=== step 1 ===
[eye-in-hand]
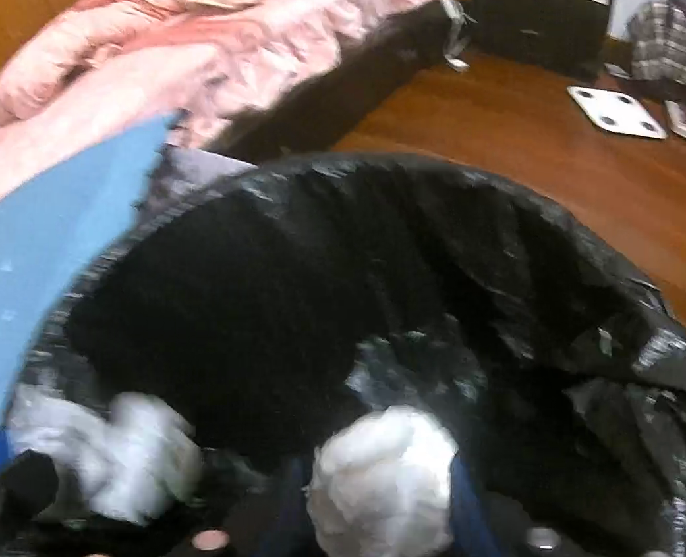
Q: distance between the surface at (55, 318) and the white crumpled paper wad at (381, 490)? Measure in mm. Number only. 208
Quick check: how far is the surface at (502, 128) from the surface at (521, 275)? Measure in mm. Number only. 1058
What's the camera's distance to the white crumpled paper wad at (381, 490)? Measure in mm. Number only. 97
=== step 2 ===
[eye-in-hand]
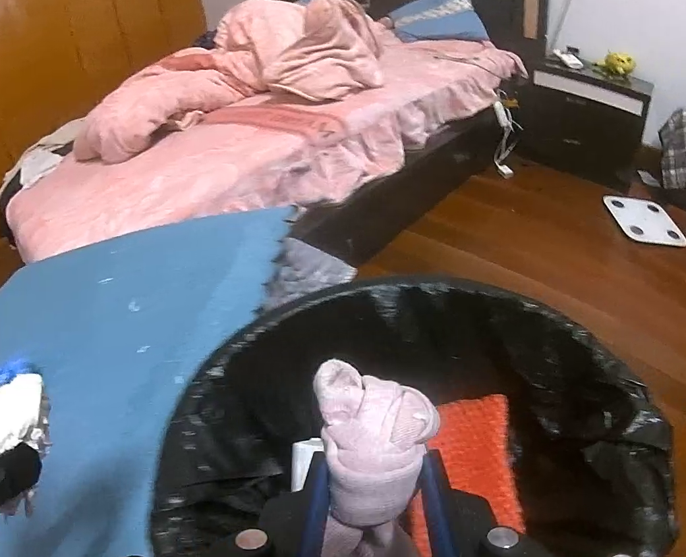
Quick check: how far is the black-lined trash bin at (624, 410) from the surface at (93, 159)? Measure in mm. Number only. 1509
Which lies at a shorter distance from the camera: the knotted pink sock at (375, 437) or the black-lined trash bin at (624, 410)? knotted pink sock
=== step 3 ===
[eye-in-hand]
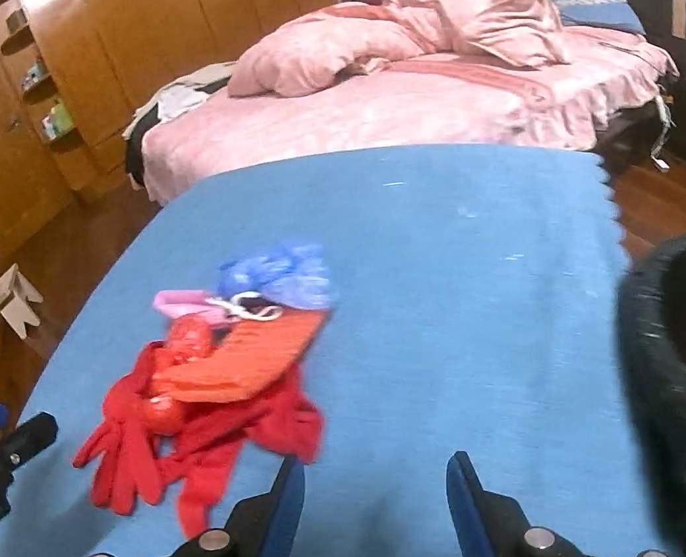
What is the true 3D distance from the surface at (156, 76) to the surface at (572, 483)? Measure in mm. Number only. 3254
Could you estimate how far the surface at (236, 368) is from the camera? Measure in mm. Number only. 216
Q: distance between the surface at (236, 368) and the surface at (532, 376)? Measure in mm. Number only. 175
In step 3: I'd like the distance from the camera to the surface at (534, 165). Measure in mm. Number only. 406
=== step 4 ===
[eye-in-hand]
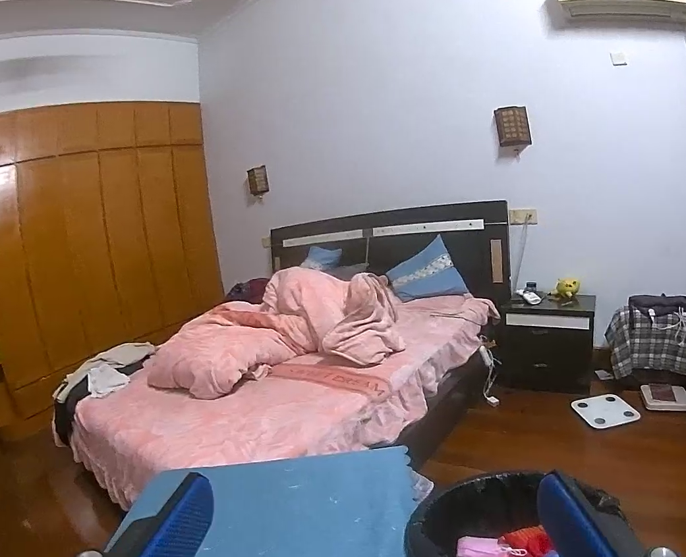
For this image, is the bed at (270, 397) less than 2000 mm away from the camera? Yes
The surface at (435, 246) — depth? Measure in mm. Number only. 2451
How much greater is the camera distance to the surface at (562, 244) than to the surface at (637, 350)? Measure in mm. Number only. 444
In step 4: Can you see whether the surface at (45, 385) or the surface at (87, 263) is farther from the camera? surface at (87, 263)
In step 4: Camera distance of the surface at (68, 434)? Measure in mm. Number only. 1622
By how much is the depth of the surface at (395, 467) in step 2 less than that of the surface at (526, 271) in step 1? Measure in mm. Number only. 106
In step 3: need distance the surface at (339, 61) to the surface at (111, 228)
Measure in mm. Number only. 1729
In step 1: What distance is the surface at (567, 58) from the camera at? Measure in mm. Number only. 1212
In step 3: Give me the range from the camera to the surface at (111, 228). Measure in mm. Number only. 2060
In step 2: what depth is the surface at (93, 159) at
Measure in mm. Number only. 1164
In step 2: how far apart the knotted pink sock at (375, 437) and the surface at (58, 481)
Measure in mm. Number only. 316
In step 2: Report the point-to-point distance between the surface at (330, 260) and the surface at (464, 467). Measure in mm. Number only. 355
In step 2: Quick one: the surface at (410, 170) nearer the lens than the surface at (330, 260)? No
